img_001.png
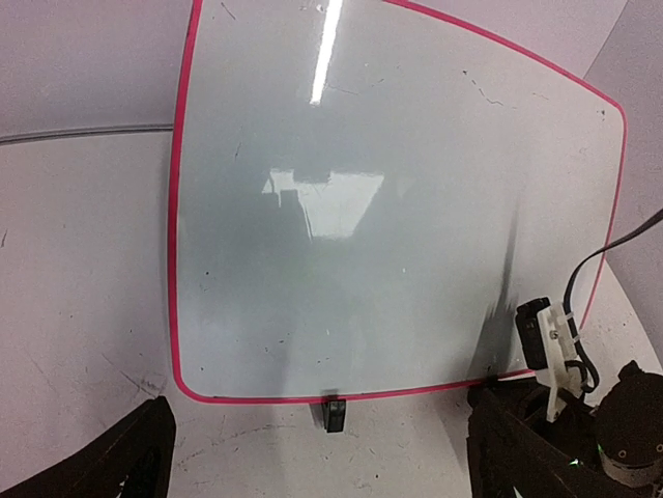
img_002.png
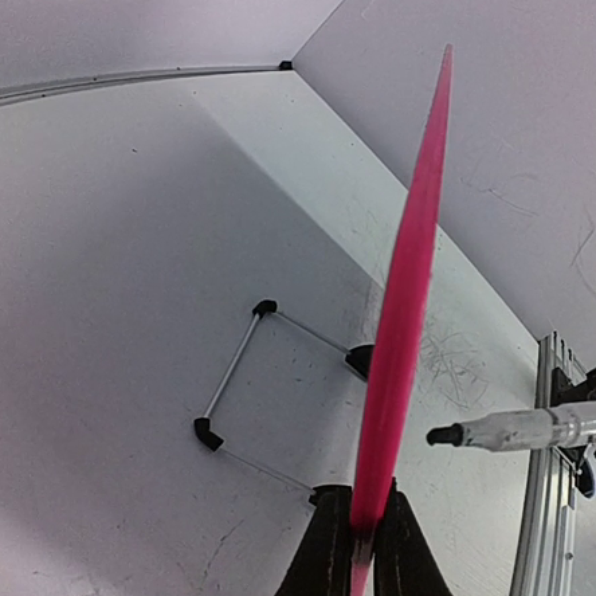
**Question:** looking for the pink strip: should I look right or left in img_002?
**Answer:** Right

